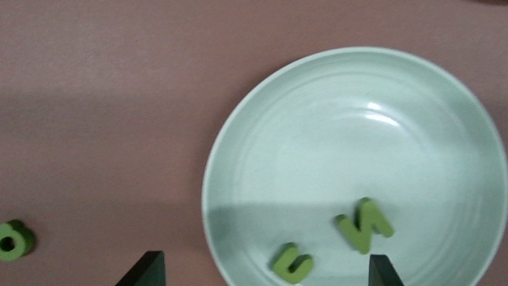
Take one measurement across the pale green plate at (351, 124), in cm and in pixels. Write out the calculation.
Real size ~ 19.5 cm
Opposite edges: (210, 250), (496, 133)
Size in the image = sqrt((496 - 210)**2 + (250 - 133)**2) = 309 px
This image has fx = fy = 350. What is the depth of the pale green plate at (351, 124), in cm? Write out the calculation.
Distance from the camera = focal length * real size / size in the image = 350 * 19.5 / 309 = 22.1 cm
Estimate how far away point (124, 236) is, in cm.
24.8
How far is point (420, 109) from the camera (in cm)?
23.1
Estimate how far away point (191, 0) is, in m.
0.23
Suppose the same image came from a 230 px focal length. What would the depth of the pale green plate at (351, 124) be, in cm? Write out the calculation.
Distance from the camera = focal length * real size / size in the image = 230 * 19.5 / 309 = 14.5 cm
